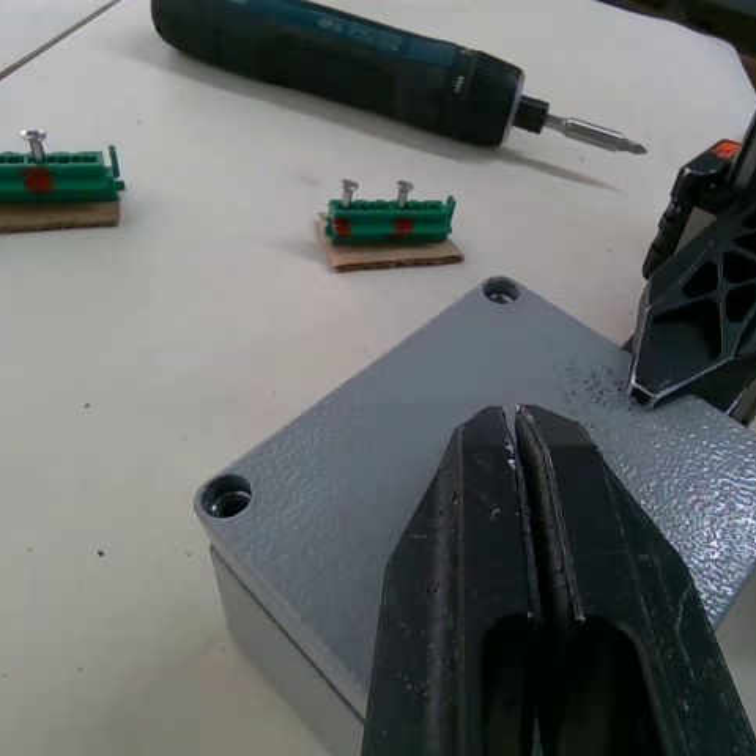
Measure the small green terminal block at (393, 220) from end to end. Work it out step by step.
Real size ≈ 4.6 cm
Opposite edges: (326, 223), (450, 219)
Size in the image = √((450 - 326)² + (223 - 219)²) = 124 px
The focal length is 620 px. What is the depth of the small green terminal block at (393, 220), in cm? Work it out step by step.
Depth = focal length · real size / size in the image = 620 · 4.6 / 124 = 23.0 cm
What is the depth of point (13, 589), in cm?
12.3
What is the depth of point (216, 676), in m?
0.12
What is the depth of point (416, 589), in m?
0.07
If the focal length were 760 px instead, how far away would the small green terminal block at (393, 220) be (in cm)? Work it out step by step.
Depth = focal length · real size / size in the image = 760 · 4.6 / 124 = 28.2 cm
